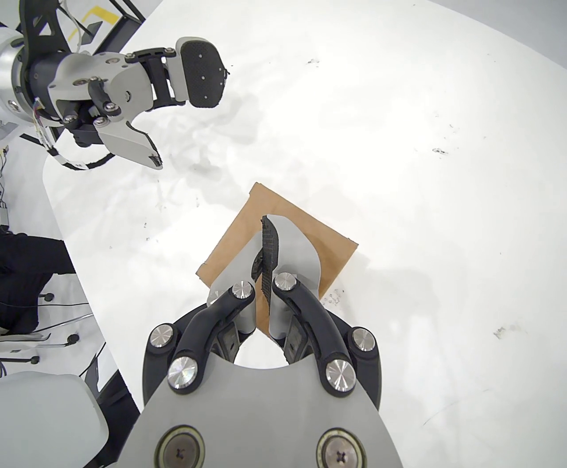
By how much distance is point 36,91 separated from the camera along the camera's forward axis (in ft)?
0.53

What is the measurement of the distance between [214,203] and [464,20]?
0.34m

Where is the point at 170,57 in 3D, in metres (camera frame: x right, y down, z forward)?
(-0.081, -0.148, 0.177)

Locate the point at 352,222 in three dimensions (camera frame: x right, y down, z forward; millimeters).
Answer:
(83, -7, 204)

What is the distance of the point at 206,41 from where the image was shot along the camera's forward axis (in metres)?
0.18

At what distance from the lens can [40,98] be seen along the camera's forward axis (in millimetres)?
166

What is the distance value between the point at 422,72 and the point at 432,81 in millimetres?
15

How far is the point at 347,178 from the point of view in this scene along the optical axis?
0.21 meters

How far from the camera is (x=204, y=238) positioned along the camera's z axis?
263mm

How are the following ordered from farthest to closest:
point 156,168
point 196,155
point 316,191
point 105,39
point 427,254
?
point 105,39, point 196,155, point 316,191, point 427,254, point 156,168

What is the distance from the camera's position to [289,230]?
10.0cm

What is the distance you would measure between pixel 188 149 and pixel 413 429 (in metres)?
0.38

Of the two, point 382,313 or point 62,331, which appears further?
point 62,331

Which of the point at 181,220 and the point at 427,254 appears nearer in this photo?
the point at 427,254

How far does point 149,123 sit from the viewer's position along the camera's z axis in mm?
334

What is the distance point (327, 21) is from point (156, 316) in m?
0.43

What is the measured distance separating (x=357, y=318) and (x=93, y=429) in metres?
0.44

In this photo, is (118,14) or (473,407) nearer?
(473,407)

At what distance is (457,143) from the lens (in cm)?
17.8

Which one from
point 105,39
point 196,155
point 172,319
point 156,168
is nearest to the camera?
point 156,168

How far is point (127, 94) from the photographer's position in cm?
17.4

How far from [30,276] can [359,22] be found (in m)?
1.13

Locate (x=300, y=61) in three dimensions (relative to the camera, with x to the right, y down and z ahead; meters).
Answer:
(0.043, -0.208, 0.252)
